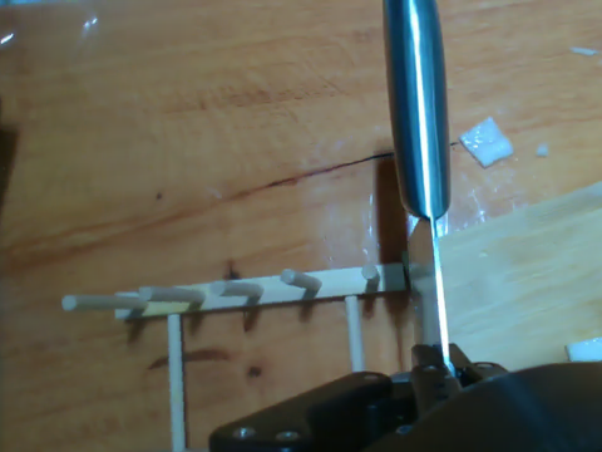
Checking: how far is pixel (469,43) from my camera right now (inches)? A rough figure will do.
approx. 17 in
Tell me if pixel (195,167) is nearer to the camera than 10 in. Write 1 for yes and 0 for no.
0
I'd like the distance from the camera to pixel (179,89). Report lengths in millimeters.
approx. 445 mm
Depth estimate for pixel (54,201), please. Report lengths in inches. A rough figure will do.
approx. 17 in
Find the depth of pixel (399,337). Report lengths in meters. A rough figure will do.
approx. 0.39 m
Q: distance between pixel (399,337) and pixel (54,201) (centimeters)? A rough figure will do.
approx. 27 cm
